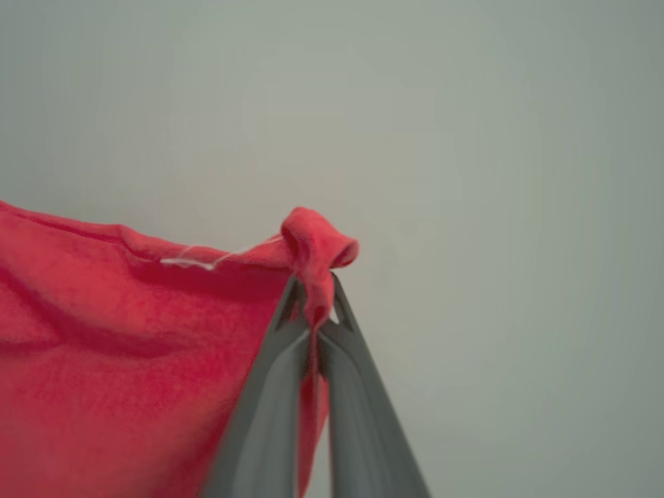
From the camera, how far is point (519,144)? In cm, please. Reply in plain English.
Somewhere near 33 cm.

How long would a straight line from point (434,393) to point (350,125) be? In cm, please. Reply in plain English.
They're about 32 cm apart.

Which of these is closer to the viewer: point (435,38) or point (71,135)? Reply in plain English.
Point (435,38), it seems.

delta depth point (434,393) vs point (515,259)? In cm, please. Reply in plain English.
It's 5 cm deeper.

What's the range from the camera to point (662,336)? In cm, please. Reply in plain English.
Estimated at 33 cm.

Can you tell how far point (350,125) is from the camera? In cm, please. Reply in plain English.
36 cm.

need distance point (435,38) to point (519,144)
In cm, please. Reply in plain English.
roughly 13 cm

